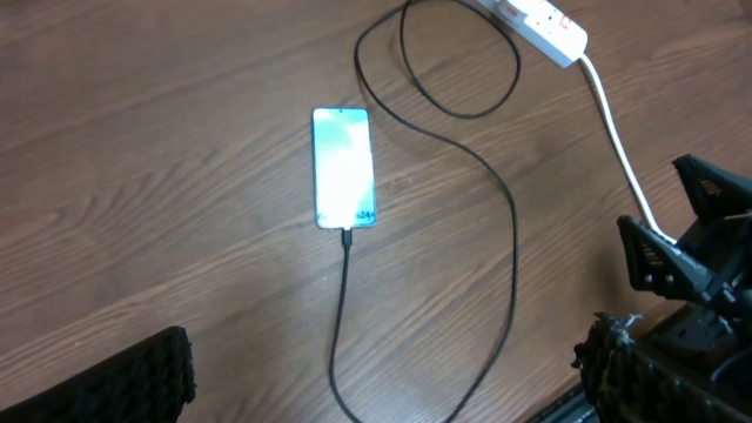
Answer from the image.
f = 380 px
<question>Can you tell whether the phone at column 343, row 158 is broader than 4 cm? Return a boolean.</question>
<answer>True</answer>
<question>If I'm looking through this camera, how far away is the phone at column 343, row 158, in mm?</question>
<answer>495 mm.</answer>
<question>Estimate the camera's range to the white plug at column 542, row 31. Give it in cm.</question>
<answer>57.1 cm.</answer>
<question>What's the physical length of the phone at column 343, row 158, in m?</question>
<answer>0.160 m.</answer>
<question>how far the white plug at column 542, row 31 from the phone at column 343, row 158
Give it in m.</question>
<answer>0.363 m.</answer>
